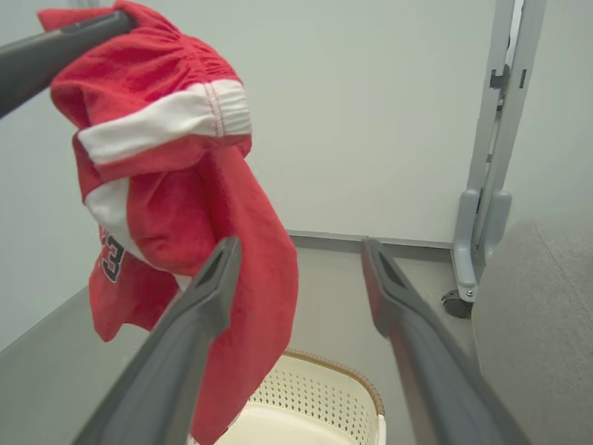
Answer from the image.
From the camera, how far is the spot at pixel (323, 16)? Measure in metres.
Somewhere near 0.644 m.
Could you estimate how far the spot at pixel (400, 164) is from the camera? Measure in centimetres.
Somewhere near 75.1 cm.
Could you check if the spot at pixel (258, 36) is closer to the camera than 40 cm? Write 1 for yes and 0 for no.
0
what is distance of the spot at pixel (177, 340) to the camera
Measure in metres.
Approximately 0.069 m.
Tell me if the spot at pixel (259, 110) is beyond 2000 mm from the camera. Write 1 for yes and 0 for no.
0
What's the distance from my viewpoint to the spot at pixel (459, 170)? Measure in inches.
28.2 in, roughly.
